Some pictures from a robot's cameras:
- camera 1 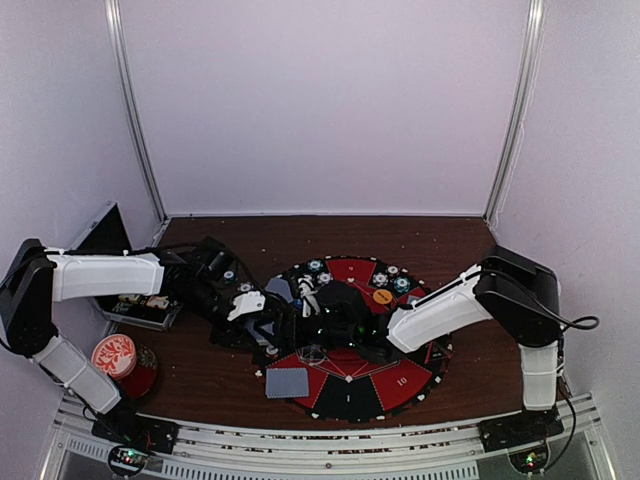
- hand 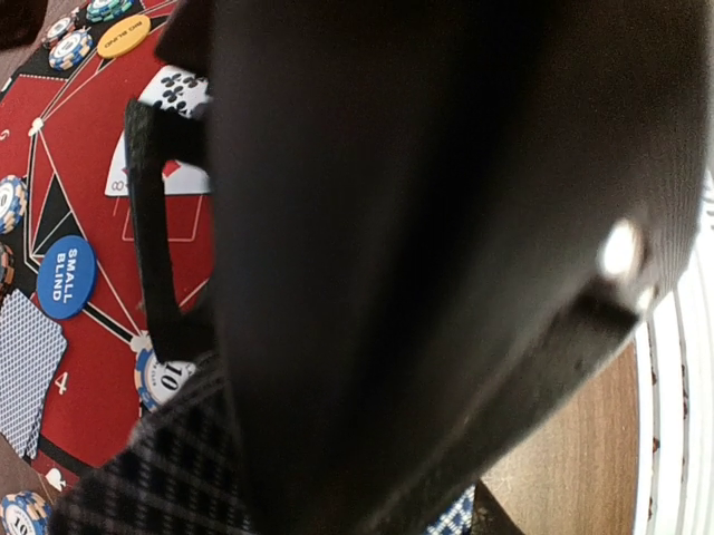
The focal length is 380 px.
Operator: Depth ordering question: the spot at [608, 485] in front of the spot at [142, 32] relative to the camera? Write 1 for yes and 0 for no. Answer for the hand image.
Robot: 1
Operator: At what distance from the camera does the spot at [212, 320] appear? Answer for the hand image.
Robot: About 11.2 cm
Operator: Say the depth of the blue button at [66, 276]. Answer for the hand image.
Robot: About 16.5 cm
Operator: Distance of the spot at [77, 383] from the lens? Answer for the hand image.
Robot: About 15.6 cm
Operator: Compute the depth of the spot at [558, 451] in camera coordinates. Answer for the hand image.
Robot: About 16.2 cm
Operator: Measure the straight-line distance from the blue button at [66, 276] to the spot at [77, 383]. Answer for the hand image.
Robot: About 6.0 cm
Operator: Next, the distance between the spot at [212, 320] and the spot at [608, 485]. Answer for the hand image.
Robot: About 21.4 cm
